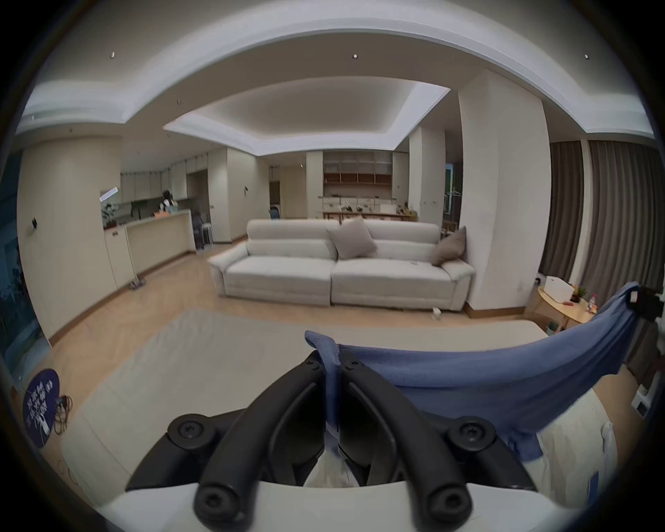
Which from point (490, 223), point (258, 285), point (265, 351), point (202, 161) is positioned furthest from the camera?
point (202, 161)

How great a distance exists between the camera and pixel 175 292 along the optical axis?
2.007 meters

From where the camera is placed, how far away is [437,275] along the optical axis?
164.1 cm

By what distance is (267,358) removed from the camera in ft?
2.082

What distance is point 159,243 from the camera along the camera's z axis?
8.807 feet

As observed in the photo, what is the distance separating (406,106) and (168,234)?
4851mm

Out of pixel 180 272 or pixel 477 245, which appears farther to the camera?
pixel 180 272

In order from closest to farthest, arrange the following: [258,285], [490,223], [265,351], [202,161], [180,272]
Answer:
[265,351] → [490,223] → [258,285] → [180,272] → [202,161]

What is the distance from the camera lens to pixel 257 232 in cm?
229.5

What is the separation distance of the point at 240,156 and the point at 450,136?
4.845m

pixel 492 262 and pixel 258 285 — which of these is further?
pixel 258 285

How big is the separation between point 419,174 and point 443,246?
1960mm

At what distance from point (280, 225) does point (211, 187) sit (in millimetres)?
3224

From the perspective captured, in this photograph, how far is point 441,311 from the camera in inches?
66.00

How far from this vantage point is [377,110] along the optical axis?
106.30 inches

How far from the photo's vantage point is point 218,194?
4007 millimetres

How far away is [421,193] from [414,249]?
1621 millimetres

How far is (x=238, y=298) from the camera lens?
1.949 metres

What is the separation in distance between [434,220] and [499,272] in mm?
2064

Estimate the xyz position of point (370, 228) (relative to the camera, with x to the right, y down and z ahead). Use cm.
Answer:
(42.9, -42.9, 215.8)

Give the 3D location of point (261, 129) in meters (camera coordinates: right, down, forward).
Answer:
(-1.559, -3.026, 3.458)

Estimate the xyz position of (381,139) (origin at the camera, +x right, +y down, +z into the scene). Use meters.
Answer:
(1.223, -3.225, 4.192)

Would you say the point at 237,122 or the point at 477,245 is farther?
the point at 237,122
